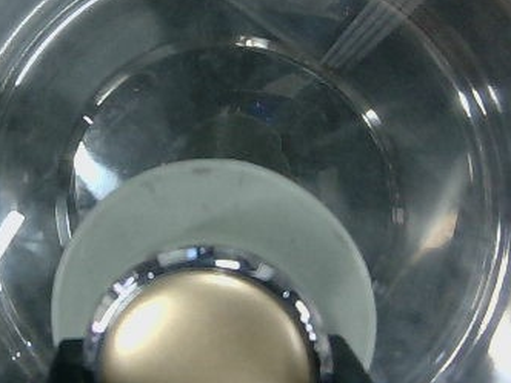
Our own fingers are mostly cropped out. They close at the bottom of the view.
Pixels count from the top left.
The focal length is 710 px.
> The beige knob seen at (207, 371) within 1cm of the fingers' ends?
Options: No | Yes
No
